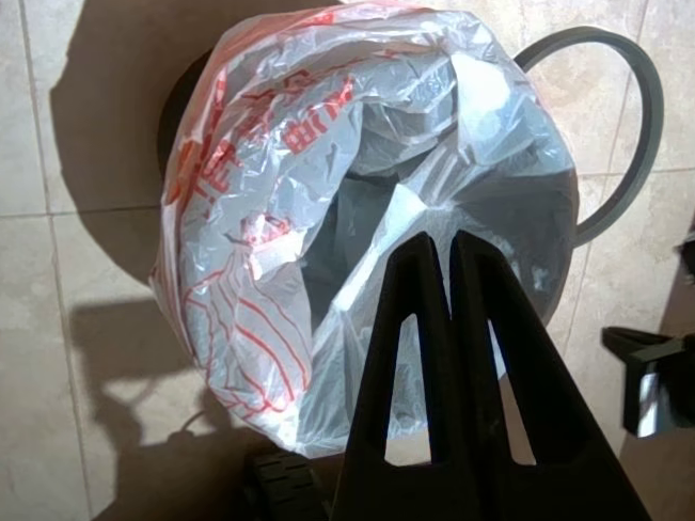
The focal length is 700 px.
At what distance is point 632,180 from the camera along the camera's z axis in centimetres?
82.0

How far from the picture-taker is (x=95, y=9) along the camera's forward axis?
0.549m

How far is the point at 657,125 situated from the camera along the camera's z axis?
795 millimetres

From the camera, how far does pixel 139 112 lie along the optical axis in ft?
1.938

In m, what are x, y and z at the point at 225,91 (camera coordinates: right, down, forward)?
(-0.061, -0.084, 0.351)

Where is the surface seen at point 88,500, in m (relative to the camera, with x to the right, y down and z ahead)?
(-0.273, 0.253, 0.726)

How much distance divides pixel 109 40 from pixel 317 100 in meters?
0.301

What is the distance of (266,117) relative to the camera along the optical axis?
33.2 cm

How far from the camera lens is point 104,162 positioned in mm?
597

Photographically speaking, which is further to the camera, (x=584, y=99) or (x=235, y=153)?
(x=584, y=99)

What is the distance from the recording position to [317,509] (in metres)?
0.691

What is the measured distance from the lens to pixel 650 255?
2.958ft

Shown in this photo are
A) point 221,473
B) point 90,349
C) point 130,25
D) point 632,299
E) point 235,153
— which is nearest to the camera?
point 235,153

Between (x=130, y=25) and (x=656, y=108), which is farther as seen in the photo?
(x=656, y=108)

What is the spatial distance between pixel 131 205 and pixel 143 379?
18.4cm

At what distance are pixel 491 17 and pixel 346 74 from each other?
15.31 inches

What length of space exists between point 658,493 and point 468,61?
103.8cm
